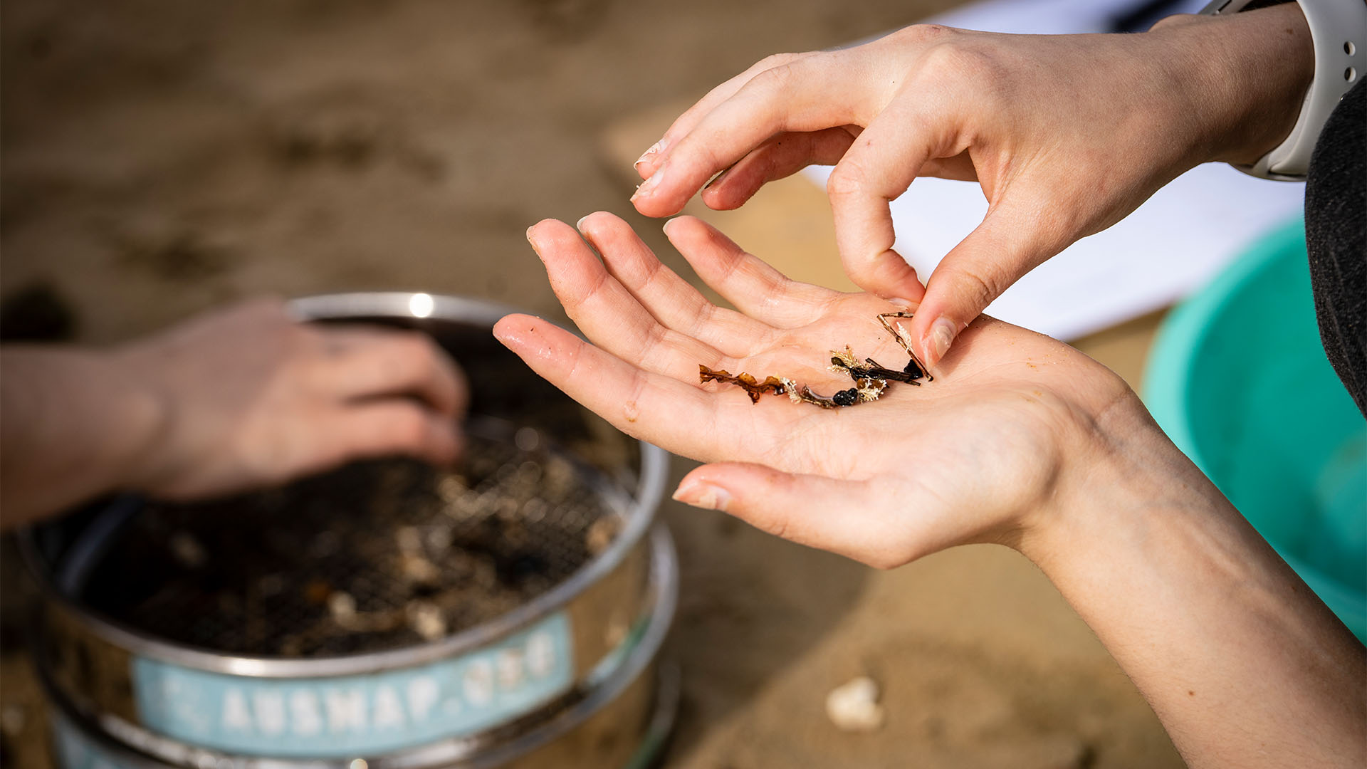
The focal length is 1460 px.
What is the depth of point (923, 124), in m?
0.361
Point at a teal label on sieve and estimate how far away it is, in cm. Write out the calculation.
Pixel: (359, 699)
Opposite edges: (145, 720), (572, 679)
Apparent size = sqrt((572 - 145)^2 + (720 - 679)^2) = 429 px
True size ≈ 12.9 cm
Distance = focal length * true size / apparent size = 1460 * 12.9 / 429 = 43.9 cm
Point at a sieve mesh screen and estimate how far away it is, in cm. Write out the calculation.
Pixel: (359, 553)
Opposite edges: (84, 598), (625, 508)
Apparent size = sqrt((625 - 84)^2 + (598 - 508)^2) = 548 px
True size ≈ 20.2 cm
Distance = focal length * true size / apparent size = 1460 * 20.2 / 548 = 53.8 cm
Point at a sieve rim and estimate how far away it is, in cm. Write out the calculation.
Pixel: (408, 653)
Opposite edges: (102, 636), (653, 445)
Apparent size = sqrt((653 - 102)^2 + (636 - 445)^2) = 583 px
True size ≈ 17.7 cm
Distance = focal length * true size / apparent size = 1460 * 17.7 / 583 = 44.3 cm
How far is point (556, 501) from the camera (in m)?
0.564
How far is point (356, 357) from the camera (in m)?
0.530
